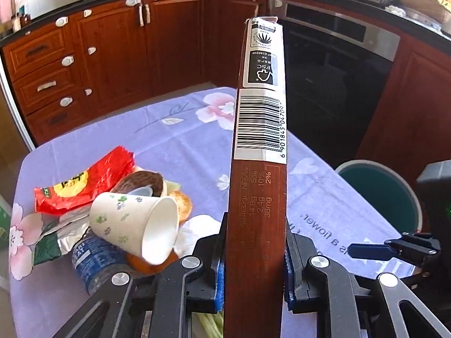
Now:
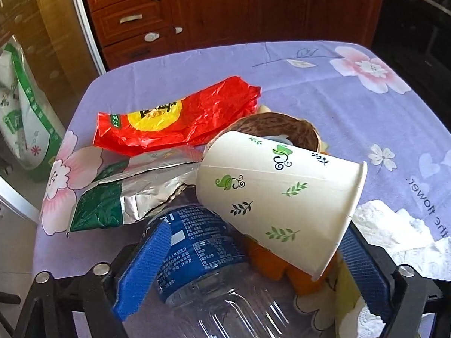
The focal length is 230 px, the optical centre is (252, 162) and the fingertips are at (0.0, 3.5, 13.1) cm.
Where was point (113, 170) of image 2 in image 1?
[51, 226]
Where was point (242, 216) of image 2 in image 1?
[109, 235]
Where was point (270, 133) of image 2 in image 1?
[142, 184]
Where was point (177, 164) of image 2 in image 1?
[85, 215]
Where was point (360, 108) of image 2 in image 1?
[215, 148]
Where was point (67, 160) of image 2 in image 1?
[19, 225]
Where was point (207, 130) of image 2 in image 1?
[104, 190]
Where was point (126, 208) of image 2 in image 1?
[62, 245]
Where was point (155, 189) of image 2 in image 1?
[75, 232]
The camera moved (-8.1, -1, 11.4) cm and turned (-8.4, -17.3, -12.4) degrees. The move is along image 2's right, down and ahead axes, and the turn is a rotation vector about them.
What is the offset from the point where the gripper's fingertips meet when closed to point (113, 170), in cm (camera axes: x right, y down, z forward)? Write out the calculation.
Match in image 1: (51, 226)
Lens distortion: too large to triangulate
Depth ≈ 17.5 cm
Right of the camera ≈ -12.2 cm
Down from the camera ≈ 0.7 cm
From the fingertips = (right, down, depth) - fingertips = (-12.2, 0.7, 17.5) - (0.0, 3.5, 13.1) = (-12.2, -2.8, 4.4) cm
Between the fingers? no
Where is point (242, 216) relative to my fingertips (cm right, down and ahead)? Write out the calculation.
Match in image 1: (109, 235)
Lens distortion: too large to triangulate
Depth ≈ 11.1 cm
Right of the camera = (x - centre x) · depth / focal length = (242 - 252) · 11.1 / 230 = -0.5 cm
Down from the camera = (y - centre y) · depth / focal length = (216 - 162) · 11.1 / 230 = 2.6 cm
From the fingertips = (right, down, depth) - fingertips = (-0.5, 2.6, 11.1) - (0.0, 3.5, 13.1) = (-0.5, -0.9, -2.0) cm
Between the fingers? maybe
